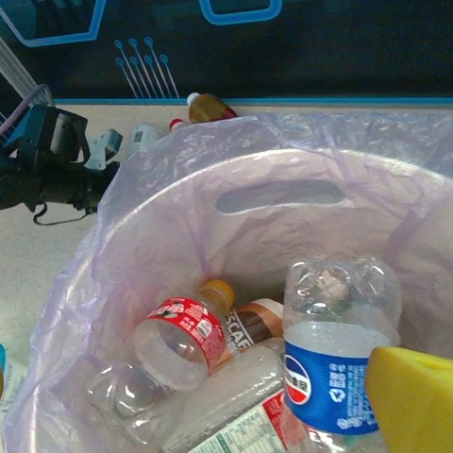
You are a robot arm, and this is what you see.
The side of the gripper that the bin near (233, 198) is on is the right.
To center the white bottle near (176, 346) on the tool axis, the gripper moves 0.2 cm to the left and 10.9 cm down.
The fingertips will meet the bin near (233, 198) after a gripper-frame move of 3.8 cm to the right, 2.5 cm down and 18.0 cm forward.
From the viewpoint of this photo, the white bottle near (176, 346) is 25.0 cm away.
